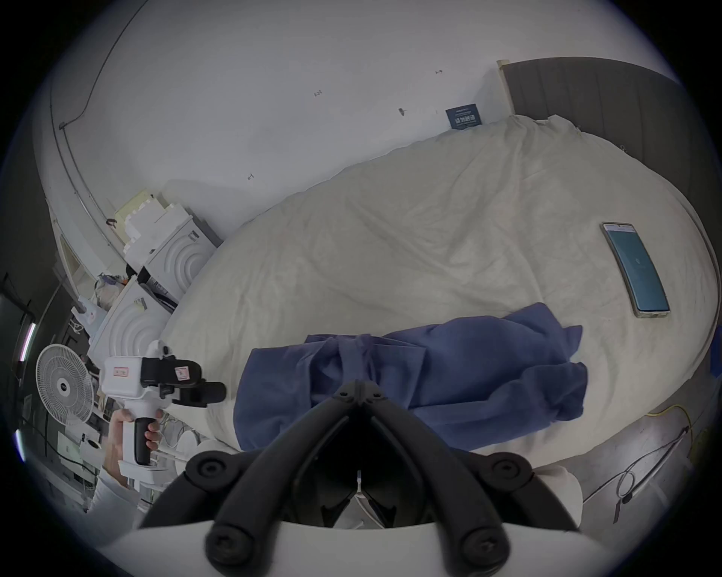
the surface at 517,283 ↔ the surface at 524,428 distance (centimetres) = 16.0
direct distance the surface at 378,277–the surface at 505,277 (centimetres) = 18.3
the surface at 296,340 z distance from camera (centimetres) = 32.0
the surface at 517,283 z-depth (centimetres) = 20.7
